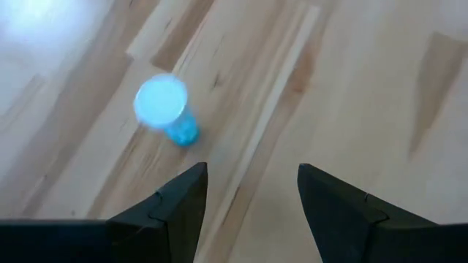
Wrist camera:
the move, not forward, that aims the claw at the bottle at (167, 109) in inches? Left: 1.8 inches, up: 1.0 inches.
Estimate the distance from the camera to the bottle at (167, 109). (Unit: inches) Approx. 4.8 inches.
